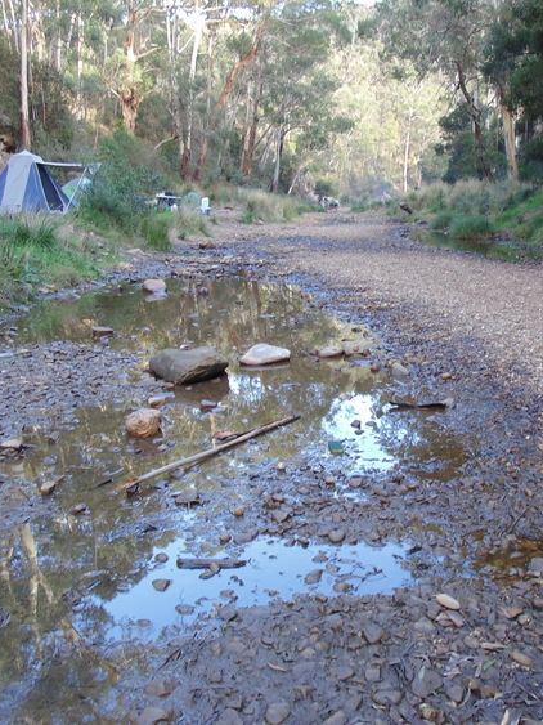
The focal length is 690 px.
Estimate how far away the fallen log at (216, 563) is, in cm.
327.5
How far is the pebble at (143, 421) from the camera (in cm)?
482.8
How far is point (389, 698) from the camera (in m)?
2.404
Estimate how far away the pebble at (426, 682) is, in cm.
246.7
